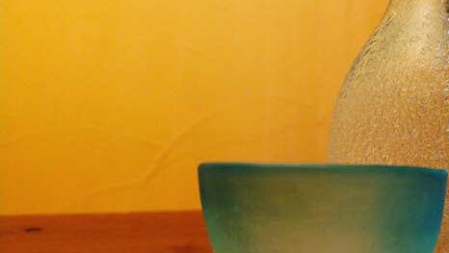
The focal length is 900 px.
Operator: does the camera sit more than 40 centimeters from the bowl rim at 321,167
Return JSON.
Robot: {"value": false}
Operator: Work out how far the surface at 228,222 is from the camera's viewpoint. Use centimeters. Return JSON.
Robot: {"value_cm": 24.4}
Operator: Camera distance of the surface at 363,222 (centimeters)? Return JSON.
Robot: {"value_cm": 23.7}
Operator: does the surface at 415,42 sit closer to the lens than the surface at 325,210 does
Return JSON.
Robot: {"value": false}
